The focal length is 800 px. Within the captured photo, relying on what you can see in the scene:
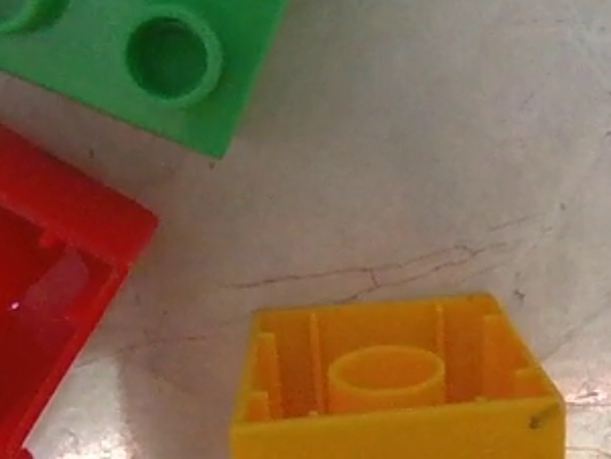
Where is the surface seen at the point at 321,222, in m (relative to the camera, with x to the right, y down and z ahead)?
(0.002, -0.001, 0.101)

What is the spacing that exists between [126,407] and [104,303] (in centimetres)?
3.2

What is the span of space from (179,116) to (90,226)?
0.01m

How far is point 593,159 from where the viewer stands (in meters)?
0.10

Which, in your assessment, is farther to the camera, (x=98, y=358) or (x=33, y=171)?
(x=98, y=358)

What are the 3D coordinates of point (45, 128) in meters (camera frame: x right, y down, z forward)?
(-0.030, -0.012, 0.098)

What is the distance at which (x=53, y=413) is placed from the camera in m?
0.11

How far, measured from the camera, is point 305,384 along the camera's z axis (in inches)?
3.94

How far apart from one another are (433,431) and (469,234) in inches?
1.40

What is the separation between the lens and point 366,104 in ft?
0.32

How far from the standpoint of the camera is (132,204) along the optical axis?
0.09 m

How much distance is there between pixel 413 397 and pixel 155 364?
1.58 inches

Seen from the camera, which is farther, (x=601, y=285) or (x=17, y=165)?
(x=601, y=285)

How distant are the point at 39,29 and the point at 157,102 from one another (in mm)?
13

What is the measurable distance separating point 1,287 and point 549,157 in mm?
65

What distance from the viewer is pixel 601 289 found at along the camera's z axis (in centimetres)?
10.3

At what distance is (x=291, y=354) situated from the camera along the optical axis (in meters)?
0.10

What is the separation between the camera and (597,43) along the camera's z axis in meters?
0.10

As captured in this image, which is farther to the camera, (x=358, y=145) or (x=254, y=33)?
(x=358, y=145)

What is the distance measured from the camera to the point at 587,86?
97 mm

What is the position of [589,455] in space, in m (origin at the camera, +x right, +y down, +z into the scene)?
(0.041, 0.032, 0.109)
